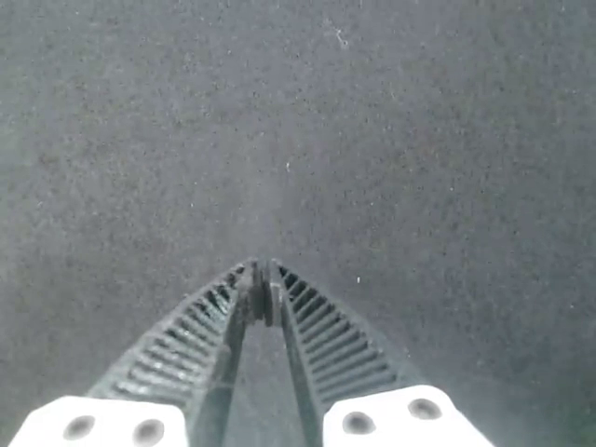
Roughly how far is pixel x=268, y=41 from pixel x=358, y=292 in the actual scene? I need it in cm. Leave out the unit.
9.7
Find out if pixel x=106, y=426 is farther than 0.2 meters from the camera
nope
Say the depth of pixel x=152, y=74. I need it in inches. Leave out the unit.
6.4
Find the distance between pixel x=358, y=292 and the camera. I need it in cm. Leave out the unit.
14.9
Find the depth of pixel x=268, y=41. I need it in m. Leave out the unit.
0.157
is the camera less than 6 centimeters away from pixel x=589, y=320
nope
